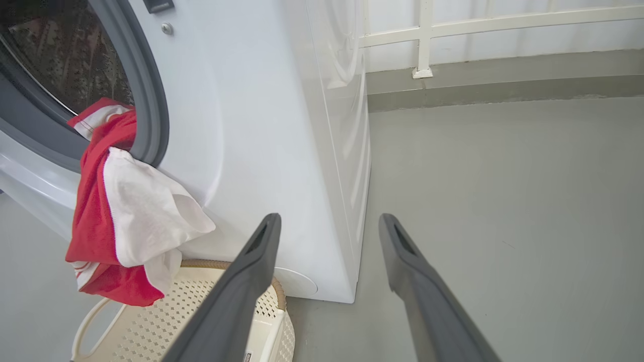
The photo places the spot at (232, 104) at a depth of 0.19 m.
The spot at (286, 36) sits 0.15 m from the camera.
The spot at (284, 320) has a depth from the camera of 0.32 m.
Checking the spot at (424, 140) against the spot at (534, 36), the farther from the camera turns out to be the spot at (534, 36).
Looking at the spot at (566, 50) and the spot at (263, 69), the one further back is the spot at (566, 50).
